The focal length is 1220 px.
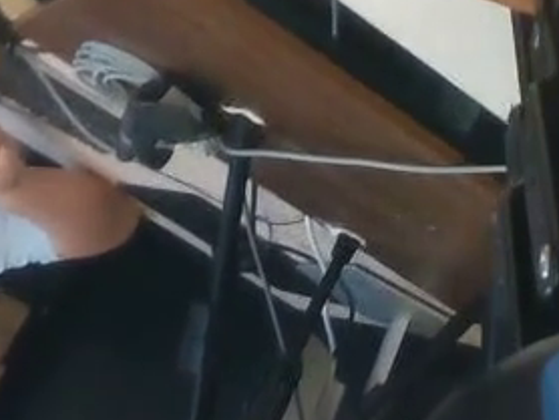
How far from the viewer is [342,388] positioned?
1.65m

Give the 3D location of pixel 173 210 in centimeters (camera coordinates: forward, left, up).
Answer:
(168.1, 14.1, 0.0)

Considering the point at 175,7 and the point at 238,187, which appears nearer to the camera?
the point at 175,7

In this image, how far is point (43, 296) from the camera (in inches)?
135.58

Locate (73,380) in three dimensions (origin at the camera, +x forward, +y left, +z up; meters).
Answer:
(3.184, 0.510, -0.426)

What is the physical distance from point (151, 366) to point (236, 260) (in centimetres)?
190.2

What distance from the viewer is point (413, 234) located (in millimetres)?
1096

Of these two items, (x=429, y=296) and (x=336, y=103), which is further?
(x=429, y=296)

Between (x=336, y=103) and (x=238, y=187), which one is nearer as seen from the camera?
(x=336, y=103)

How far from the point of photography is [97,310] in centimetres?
329.2

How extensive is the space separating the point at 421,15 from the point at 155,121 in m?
0.44

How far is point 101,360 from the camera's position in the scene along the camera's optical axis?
3117mm

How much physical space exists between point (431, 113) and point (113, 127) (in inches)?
22.42

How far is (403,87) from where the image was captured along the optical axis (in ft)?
2.66

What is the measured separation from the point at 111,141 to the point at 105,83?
26.6cm

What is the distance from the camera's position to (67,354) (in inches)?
129.55

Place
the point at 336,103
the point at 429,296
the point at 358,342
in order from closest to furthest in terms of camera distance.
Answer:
the point at 336,103 → the point at 429,296 → the point at 358,342

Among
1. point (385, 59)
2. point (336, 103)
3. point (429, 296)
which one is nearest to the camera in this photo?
point (385, 59)

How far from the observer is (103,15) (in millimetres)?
945

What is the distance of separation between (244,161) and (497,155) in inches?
10.19

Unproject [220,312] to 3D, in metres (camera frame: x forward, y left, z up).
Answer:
(1.011, 0.047, -0.083)

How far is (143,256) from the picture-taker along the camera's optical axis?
3.28 meters

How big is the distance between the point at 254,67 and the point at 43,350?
265.0 cm
